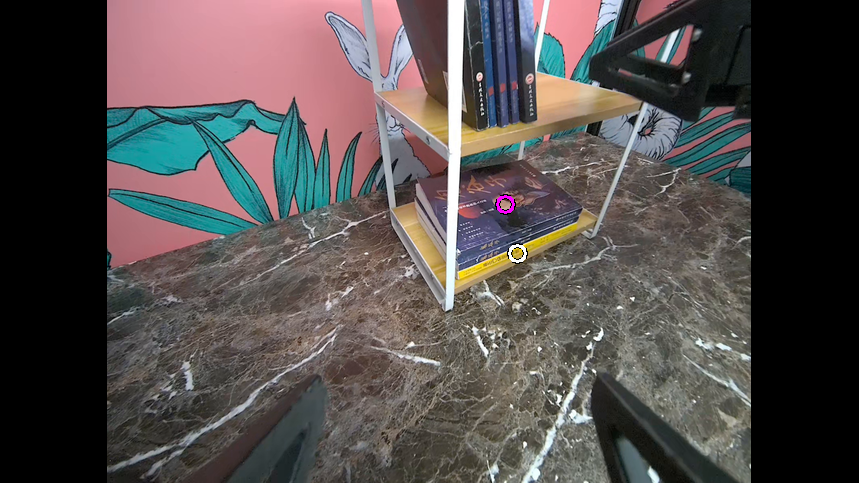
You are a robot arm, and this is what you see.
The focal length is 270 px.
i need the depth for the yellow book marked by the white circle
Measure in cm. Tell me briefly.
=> Estimated at 38 cm.
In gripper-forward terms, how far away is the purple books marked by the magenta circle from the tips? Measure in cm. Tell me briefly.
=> 31 cm ahead.
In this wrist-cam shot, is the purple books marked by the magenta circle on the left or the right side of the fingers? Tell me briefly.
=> Pretty sure it's right.
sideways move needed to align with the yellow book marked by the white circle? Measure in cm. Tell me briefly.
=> Should be 9 cm to the right.
